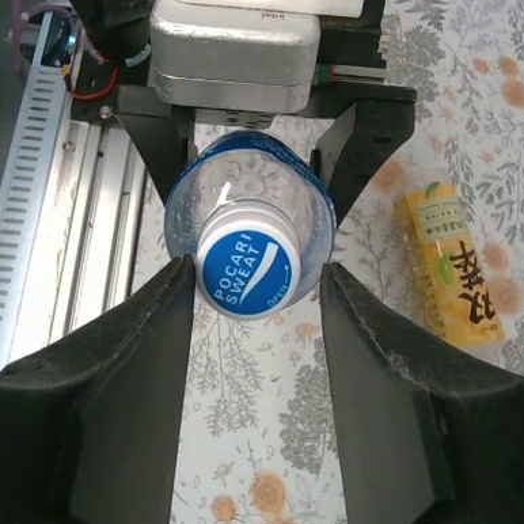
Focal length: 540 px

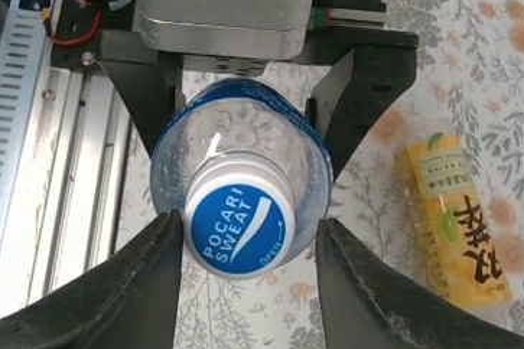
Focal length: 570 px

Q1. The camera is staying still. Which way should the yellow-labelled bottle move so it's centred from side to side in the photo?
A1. Left

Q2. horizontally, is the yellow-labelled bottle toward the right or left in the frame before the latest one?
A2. Right

